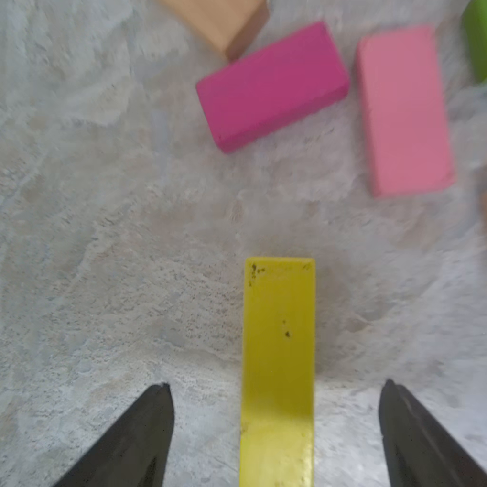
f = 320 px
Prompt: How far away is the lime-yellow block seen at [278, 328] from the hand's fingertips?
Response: Approximately 2.8 centimeters.

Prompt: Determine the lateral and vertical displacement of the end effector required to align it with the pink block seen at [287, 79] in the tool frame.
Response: Right by 0.4 centimeters; up by 7.5 centimeters.

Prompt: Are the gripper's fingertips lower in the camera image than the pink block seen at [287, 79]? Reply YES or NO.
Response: YES.

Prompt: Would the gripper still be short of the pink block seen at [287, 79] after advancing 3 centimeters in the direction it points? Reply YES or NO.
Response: YES

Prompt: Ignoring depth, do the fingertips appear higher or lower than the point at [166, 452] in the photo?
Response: Higher.

